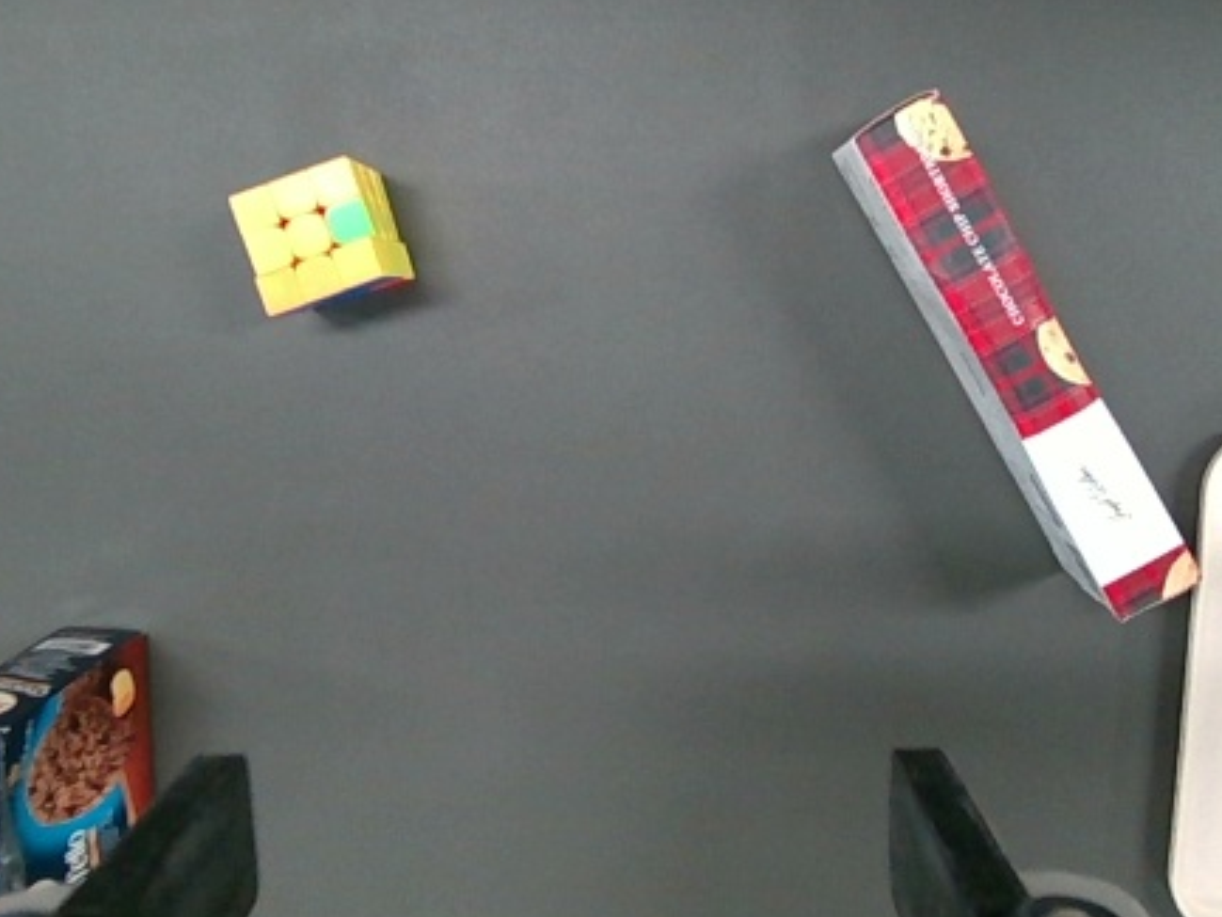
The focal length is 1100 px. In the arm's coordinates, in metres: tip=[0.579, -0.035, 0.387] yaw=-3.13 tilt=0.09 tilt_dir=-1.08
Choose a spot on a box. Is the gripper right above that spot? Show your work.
Box: pixel (921, 184)
Going straight down, the gripper lands at: (646, 441)
Error right in the picture ≈ 0.115 m
Error up in the picture ≈ 0.115 m
Picture right, in the arm's axes = (cos(yaw), sin(yaw)) = (cos(-3.13), sin(-3.13)) = (-1.000, -0.012)
Picture up, in the arm's axes = (-sin(yaw), cos(yaw)) = (0.012, -1.000)
Move = error right × picture right + error up × picture up = 0.115 × (-1.000, -0.012) + 0.115 × (0.012, -1.000) = (-0.114, -0.116) m
New position = tip + move = (0.579, -0.035) + (-0.114, -0.116) = (0.465, -0.151) m
Length of the move = √((-0.114)² + (-0.116)²) = 0.163 m
Lined up (within 0.02 m)? 0.163 ≥ 0.02, so no
